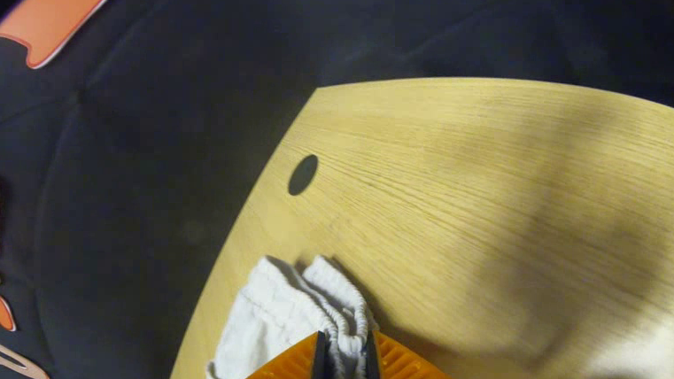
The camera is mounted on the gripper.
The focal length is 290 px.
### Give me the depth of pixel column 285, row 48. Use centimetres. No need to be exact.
35 cm from the camera.

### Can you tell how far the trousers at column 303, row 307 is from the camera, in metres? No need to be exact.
Roughly 0.16 m.

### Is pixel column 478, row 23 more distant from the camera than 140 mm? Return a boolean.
true

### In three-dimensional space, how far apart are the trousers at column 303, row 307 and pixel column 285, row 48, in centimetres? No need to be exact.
It comes to 37 cm.

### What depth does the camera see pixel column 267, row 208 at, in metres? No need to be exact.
0.35 m or so.

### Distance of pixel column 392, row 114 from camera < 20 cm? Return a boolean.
false

